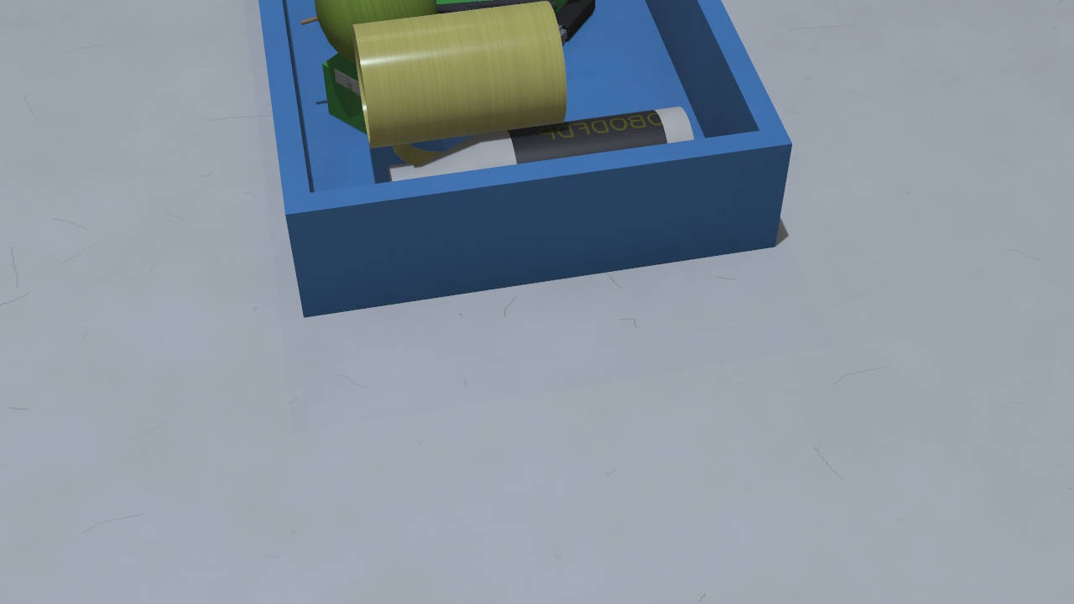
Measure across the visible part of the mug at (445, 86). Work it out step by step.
True span ≈ 10.7 cm
Edges: (361, 97), (565, 72)
Span in the image = √((565 − 361)² + (97 − 72)²) = 206 px
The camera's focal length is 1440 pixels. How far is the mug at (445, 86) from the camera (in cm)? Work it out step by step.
Depth = focal length × true span ÷ span in the image = 1440 × 10.7 ÷ 206 = 74.8 cm
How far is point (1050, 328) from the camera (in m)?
0.75
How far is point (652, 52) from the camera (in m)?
0.91
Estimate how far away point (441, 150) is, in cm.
84.6
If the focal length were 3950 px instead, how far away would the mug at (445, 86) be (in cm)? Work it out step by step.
Depth = focal length × true span ÷ span in the image = 3950 × 10.7 ÷ 206 = 205.2 cm
